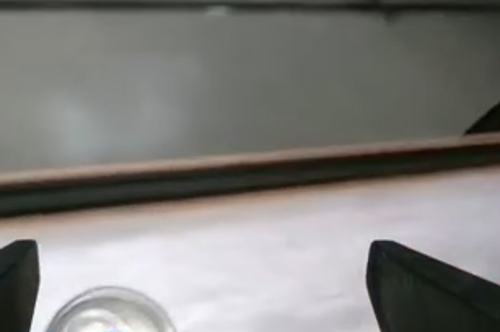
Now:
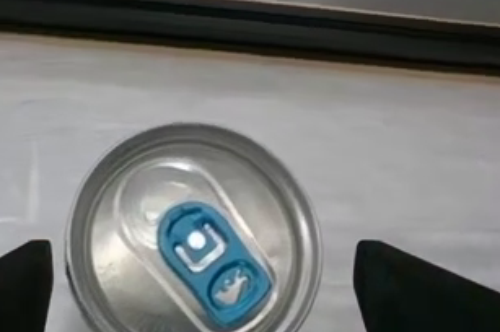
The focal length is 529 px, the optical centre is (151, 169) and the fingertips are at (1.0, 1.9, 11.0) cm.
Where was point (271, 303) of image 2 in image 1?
out of view
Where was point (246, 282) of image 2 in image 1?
out of view
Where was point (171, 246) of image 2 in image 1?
out of view
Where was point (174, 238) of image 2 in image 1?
out of view
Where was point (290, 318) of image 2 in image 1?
out of view
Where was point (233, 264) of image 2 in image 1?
out of view
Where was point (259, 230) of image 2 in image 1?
out of view
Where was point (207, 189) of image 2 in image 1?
[115, 324]
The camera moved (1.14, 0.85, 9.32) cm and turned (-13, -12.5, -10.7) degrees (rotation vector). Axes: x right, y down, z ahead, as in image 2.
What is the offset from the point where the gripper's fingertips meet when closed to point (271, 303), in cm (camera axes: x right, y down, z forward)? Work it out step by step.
Match in image 1: out of view, so can't triangulate
Depth: about 10.3 cm
Right of the camera = (x - centre x) * depth / focal length = (271 - 151) * 10.3 / 529 = 2.3 cm
Down from the camera = (y - centre y) * depth / focal length = (303 - 169) * 10.3 / 529 = 2.6 cm
From the fingertips = (right, down, depth) - fingertips = (2.3, 2.6, 10.3) - (1.0, 1.9, 11.0) = (1.3, 0.7, -0.7) cm
Between the fingers? yes
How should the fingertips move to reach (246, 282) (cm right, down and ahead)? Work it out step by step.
Match in image 1: out of view, so can't triangulate
Depth: about 10.3 cm
Right of the camera = (x - centre x) * depth / focal length = (246 - 151) * 10.3 / 529 = 1.8 cm
Down from the camera = (y - centre y) * depth / focal length = (282 - 169) * 10.3 / 529 = 2.2 cm
From the fingertips = (right, down, depth) - fingertips = (1.8, 2.2, 10.3) - (1.0, 1.9, 11.0) = (0.8, 0.3, -0.7) cm
Between the fingers? yes
